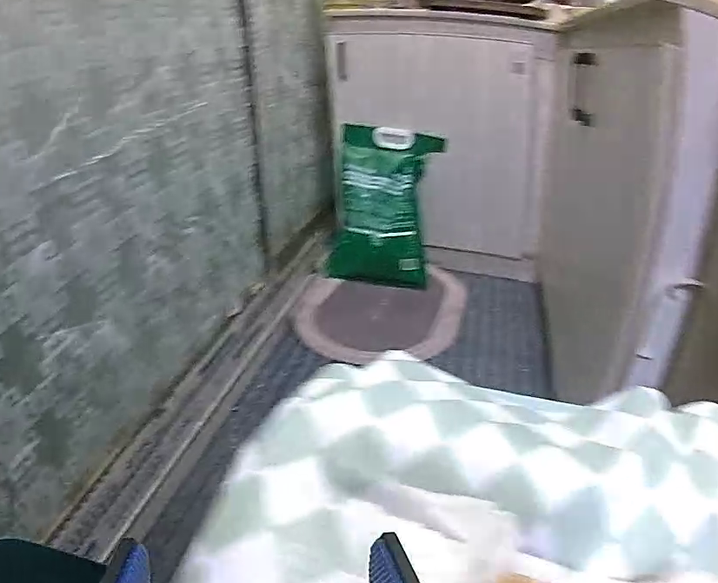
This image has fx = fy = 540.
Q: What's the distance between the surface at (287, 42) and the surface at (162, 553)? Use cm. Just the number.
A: 113.5
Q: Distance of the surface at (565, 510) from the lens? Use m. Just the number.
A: 0.207
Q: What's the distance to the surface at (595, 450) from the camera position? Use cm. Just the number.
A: 23.6
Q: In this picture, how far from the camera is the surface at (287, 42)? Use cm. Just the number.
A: 119.9
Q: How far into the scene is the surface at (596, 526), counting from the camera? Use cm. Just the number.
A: 20.4
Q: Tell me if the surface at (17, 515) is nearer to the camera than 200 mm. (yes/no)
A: no
